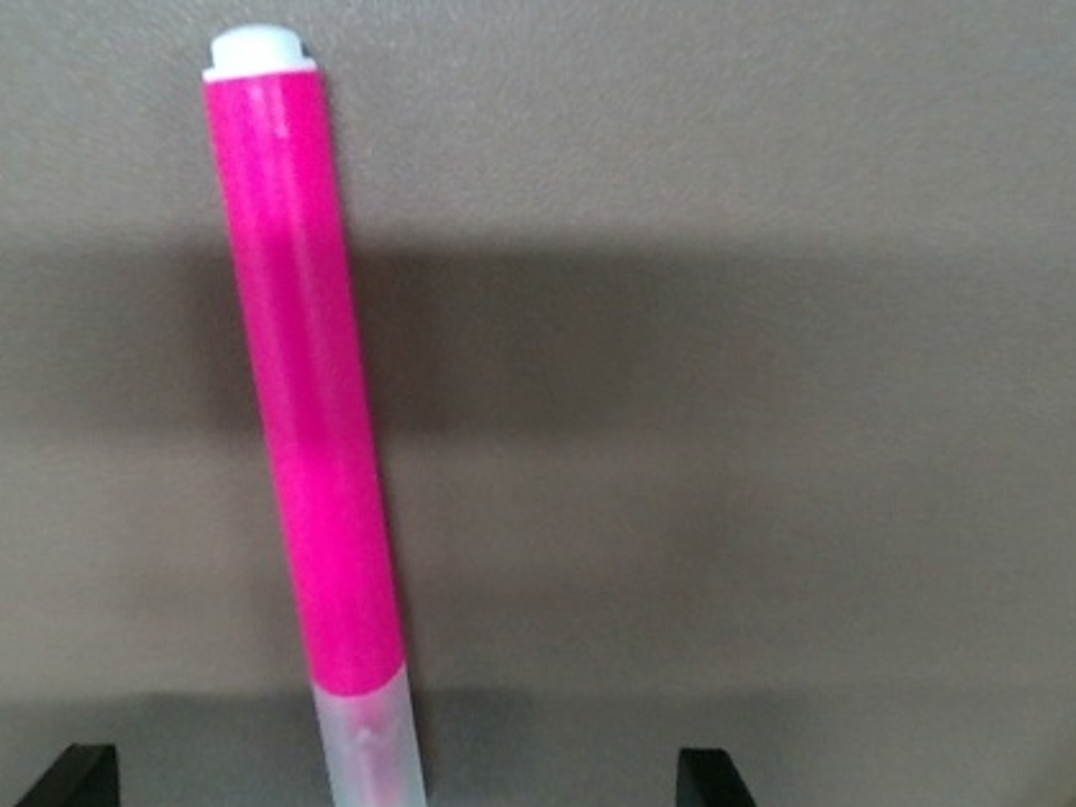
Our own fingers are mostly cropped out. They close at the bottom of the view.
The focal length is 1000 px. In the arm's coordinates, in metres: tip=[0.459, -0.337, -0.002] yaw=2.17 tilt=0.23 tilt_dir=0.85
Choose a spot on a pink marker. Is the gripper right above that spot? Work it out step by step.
Pink marker: at (313, 470)
Spot straight below the gripper: (399, 775)
Gap right in the image ≈ -0.009 m
Gap up in the image ≈ 0.057 m
Image right, in the arm's axes = (cos(yaw), sin(yaw)) = (cos(2.17), sin(2.17)) = (-0.564, 0.826)
Image up, in the arm's axes = (-sin(yaw), cos(yaw)) = (-0.826, -0.564)
Move = gap right × image right + gap up × image up = -0.009 × (-0.564, 0.826) + 0.057 × (-0.826, -0.564) = (-0.042, -0.040) m
Goal = tip + move = (0.459, -0.337) + (-0.042, -0.040) = (0.417, -0.377) m
Distance to move = √((-0.042)² + (-0.040)²) = 0.058 m
Lined up (within 0.02 m)? 0.058 ≥ 0.02, so no
